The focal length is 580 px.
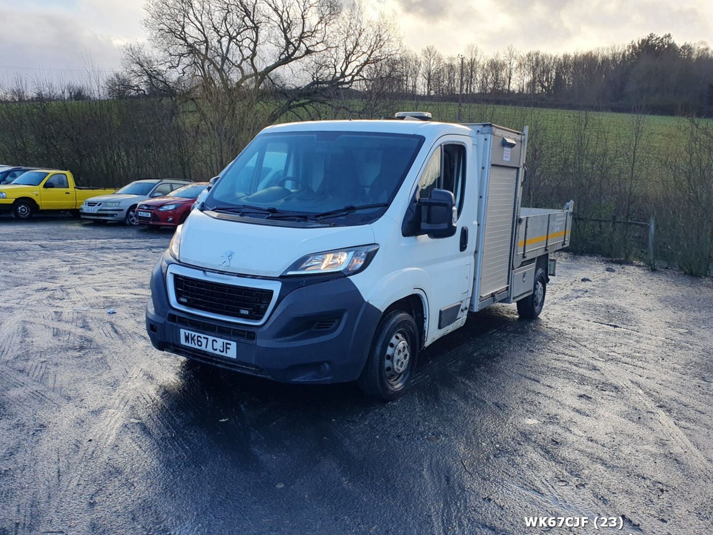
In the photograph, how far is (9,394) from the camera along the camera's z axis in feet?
15.8

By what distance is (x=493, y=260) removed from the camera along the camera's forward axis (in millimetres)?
6528

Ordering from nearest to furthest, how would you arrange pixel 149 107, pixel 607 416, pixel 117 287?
pixel 607 416 < pixel 117 287 < pixel 149 107

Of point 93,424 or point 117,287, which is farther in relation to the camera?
point 117,287

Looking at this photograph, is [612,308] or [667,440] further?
[612,308]

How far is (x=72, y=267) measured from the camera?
1072 centimetres

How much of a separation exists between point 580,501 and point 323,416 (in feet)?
6.54

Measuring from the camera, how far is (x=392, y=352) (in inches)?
189

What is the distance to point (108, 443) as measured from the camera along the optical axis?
4.07 meters

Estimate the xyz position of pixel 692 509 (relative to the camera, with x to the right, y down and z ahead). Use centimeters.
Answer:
(212, 153, 363)

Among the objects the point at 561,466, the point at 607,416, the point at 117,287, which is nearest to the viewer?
the point at 561,466

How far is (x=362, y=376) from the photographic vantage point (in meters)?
4.70

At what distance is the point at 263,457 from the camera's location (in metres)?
3.96

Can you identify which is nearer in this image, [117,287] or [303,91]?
[117,287]

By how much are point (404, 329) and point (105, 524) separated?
105 inches

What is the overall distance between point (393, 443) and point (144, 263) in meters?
8.64

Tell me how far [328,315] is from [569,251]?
46.7 feet

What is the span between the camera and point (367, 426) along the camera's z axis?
14.9ft

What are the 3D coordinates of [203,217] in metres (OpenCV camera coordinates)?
(-1.31, -0.42, 4.95)

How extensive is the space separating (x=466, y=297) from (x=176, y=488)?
350 cm

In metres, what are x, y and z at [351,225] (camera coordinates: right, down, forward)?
(-0.04, -0.33, 4.51)

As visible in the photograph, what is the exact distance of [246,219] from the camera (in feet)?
15.6

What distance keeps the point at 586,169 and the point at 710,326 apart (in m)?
10.7
